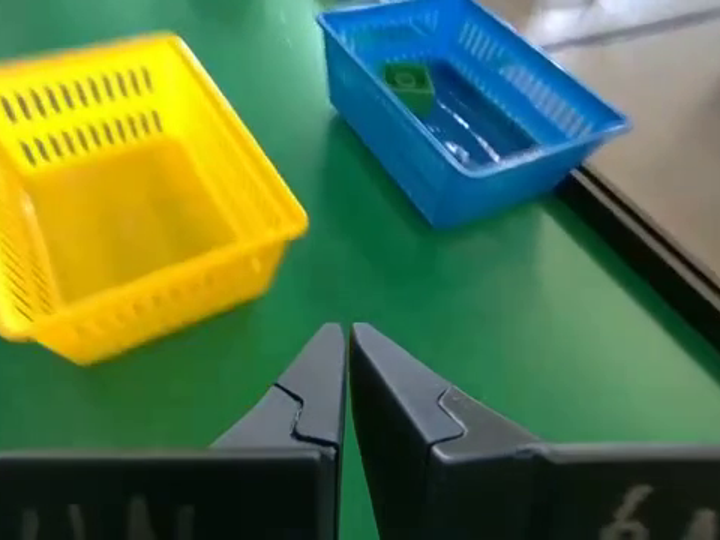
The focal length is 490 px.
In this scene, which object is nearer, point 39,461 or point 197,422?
point 39,461

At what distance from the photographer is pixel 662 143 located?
5.960 ft

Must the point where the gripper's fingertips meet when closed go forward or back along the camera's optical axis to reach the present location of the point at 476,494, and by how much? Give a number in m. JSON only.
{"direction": "back", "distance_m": 0.063}

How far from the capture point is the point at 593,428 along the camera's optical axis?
0.733 feet

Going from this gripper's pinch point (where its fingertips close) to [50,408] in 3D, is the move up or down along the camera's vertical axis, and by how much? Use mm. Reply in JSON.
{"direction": "down", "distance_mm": 37}

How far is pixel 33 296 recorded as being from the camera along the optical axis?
0.586 ft

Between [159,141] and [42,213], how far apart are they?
0.248 ft

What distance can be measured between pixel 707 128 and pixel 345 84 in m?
2.10

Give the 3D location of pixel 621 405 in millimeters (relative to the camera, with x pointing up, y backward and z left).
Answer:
(-61, -232, -117)

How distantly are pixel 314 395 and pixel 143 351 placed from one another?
160 mm

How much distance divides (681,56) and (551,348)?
99.71 inches

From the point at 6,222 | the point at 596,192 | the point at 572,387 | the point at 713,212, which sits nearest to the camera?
the point at 6,222

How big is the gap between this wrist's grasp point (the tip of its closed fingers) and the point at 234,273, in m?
0.09

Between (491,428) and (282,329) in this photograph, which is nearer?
(491,428)

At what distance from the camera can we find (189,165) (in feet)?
0.88

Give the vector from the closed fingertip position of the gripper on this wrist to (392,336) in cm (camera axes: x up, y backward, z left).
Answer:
(-1.2, -12.1, -1.5)

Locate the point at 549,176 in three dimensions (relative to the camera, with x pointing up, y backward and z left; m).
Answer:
(0.050, -0.271, -0.099)

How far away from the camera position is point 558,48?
2118 mm

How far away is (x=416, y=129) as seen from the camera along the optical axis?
0.785 ft

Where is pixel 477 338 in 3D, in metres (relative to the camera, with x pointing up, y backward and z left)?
(-0.032, -0.239, -0.055)

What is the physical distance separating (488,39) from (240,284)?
0.23m

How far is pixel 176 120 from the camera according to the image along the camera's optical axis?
0.885 ft

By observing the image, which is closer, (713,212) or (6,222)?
(6,222)

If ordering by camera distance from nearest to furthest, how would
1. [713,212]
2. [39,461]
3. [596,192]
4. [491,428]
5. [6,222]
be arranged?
1. [39,461]
2. [491,428]
3. [6,222]
4. [596,192]
5. [713,212]

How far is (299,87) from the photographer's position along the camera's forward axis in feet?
1.10

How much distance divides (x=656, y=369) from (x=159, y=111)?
0.29 metres

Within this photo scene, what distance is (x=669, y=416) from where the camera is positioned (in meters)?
0.23
